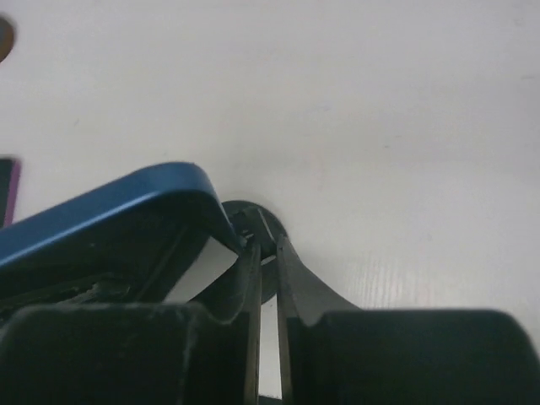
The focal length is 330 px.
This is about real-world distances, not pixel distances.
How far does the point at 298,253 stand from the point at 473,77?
0.874 ft

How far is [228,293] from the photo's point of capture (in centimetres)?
8.7

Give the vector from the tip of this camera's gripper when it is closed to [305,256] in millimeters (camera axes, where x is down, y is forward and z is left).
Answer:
(33, 187, -37)

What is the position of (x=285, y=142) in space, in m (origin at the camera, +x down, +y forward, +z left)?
(-0.073, 0.371, -0.016)

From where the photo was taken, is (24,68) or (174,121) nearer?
(174,121)

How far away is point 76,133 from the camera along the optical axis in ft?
1.407

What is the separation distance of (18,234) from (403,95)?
0.367 m

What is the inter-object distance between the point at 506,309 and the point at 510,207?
0.094 metres

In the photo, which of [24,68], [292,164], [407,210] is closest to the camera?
[407,210]

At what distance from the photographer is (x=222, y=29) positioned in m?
0.426

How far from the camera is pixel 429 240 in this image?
12.52 inches

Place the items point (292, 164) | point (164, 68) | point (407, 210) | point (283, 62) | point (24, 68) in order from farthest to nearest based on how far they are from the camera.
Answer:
point (24, 68)
point (164, 68)
point (283, 62)
point (292, 164)
point (407, 210)

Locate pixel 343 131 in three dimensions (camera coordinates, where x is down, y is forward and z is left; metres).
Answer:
(-0.083, 0.362, -0.080)

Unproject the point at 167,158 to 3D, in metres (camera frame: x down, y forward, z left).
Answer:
(-0.059, 0.394, 0.124)

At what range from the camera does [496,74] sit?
345 millimetres

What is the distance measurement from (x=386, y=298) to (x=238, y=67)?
1.035 feet

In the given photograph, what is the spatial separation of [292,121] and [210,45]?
0.159m

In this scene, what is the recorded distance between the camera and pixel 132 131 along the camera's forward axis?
413 mm

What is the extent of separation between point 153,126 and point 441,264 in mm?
358

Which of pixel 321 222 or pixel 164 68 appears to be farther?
pixel 164 68

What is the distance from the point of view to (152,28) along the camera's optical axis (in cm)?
44.8

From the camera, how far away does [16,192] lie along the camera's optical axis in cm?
42.2

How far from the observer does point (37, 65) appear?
47.2 centimetres

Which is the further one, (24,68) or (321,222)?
(24,68)

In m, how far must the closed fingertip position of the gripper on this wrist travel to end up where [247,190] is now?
0.221

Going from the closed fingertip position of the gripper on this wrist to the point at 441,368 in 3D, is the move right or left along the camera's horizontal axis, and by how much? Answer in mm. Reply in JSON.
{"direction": "right", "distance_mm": 17}

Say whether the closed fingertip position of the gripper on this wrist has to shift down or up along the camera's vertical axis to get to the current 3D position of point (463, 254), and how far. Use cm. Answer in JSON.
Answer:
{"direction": "down", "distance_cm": 2.7}
